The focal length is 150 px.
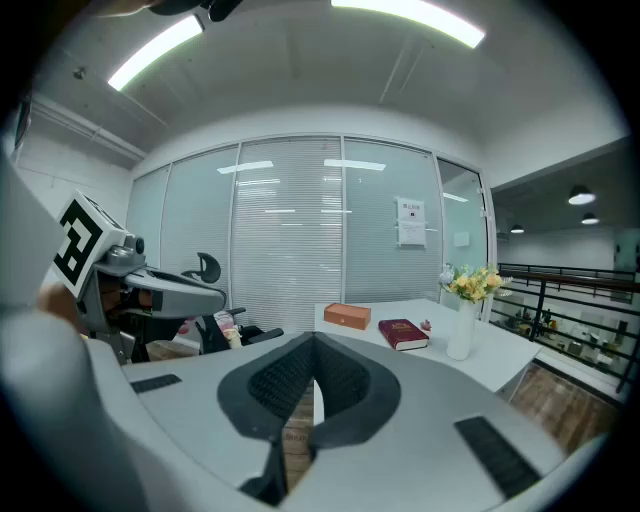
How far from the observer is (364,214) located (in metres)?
1.364

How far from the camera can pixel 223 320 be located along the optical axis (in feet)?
2.879

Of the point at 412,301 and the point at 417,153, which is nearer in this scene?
the point at 412,301

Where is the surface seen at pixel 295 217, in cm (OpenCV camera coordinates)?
(-21.1, -37.2, 134.8)

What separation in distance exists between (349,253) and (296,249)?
1.600ft

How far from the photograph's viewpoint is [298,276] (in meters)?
1.366

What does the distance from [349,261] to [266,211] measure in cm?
90.6

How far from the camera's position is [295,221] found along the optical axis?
1349 mm

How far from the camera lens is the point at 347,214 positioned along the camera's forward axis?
136.2cm

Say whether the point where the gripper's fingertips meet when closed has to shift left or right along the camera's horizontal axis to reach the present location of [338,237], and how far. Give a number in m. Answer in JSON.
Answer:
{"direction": "right", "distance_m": 0.190}

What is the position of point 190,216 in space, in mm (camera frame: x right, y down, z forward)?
(-1406, -458, 1338)

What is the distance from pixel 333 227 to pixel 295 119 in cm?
132.7

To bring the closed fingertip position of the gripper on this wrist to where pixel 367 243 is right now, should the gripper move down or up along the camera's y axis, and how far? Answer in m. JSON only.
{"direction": "up", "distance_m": 0.189}

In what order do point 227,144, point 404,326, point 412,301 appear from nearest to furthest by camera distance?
1. point 404,326
2. point 412,301
3. point 227,144

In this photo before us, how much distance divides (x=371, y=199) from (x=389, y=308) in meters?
0.998

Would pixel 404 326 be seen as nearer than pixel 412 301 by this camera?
Yes

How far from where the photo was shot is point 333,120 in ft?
4.376

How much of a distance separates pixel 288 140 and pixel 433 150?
1707mm

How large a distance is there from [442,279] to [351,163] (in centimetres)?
136.1

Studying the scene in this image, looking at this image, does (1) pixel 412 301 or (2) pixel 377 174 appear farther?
(2) pixel 377 174

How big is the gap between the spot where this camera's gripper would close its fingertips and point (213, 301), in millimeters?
103

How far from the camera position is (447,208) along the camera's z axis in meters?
1.418

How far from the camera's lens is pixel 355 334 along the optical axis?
2.255ft

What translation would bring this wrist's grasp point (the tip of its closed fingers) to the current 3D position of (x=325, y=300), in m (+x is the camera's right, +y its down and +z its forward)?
(0.072, 0.342, 1.266)

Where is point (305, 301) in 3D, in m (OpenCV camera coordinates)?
(-0.121, 0.405, 1.371)

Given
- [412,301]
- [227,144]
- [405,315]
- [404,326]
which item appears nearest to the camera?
[404,326]

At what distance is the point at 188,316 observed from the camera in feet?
0.373
